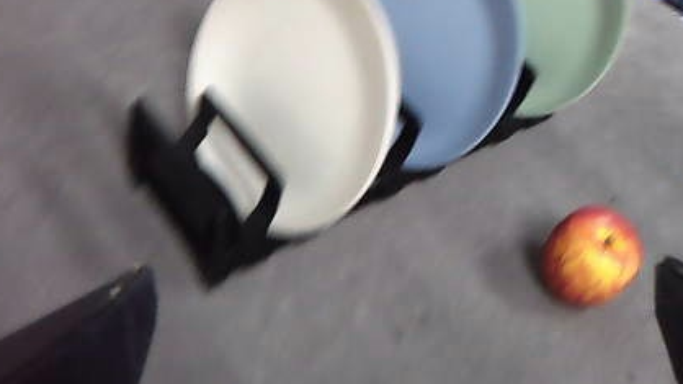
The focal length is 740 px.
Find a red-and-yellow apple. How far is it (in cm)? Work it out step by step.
Pixel: (590, 255)
Opposite edges: (552, 296), (627, 221)
Apparent size = √((627 − 552)² + (296 − 221)²) = 106 px
Actual size ≈ 8.5 cm
Depth = focal length × actual size / apparent size = 740 × 8.5 / 106 = 59.3 cm
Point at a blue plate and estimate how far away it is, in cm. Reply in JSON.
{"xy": [443, 41], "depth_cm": 63.3}
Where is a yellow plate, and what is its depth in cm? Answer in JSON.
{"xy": [294, 85], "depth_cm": 57.1}
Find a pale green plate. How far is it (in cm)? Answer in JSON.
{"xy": [559, 4], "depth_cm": 71.2}
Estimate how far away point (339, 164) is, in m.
0.54
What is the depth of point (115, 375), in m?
0.10
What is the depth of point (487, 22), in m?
0.60
